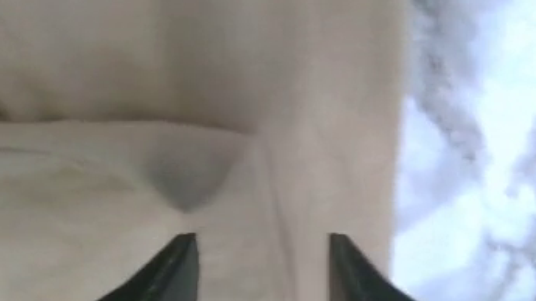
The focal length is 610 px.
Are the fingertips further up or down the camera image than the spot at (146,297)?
up
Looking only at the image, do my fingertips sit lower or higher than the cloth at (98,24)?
lower
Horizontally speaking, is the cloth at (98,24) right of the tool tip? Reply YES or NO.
NO
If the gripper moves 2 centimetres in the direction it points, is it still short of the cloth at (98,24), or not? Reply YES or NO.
YES
